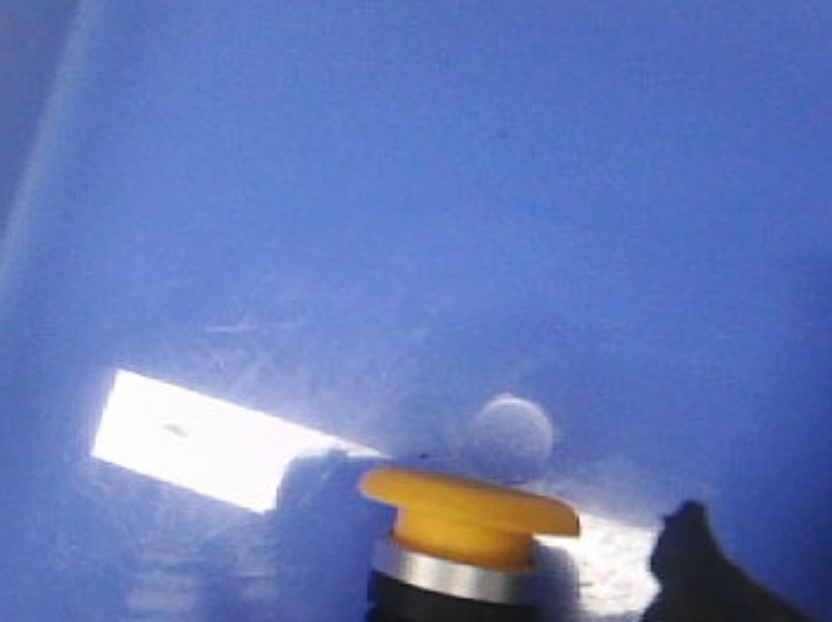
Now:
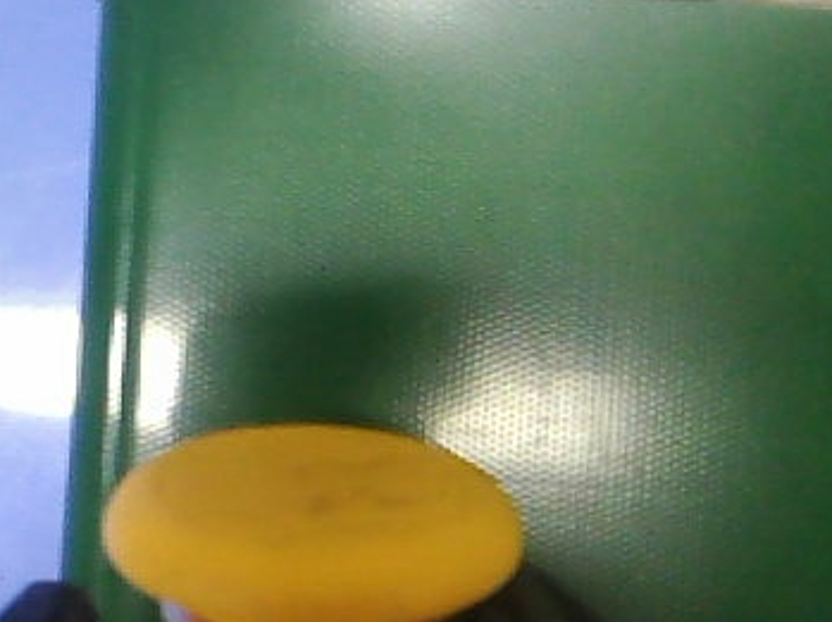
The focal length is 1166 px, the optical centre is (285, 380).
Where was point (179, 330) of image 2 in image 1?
out of view
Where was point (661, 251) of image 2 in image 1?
out of view
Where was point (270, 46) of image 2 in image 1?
out of view
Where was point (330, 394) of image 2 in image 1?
out of view
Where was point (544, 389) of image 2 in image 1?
out of view
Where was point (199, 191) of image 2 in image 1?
out of view
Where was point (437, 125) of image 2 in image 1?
out of view
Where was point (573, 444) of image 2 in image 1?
out of view
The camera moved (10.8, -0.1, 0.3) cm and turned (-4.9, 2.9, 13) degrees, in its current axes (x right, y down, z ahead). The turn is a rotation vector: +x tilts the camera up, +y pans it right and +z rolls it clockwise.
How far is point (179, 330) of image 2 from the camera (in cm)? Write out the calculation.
Match in image 1: out of view, so can't triangulate
Estimated depth ≈ 15.6 cm
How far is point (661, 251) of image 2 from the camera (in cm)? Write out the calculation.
Match in image 1: out of view, so can't triangulate
Estimated depth ≈ 15.1 cm
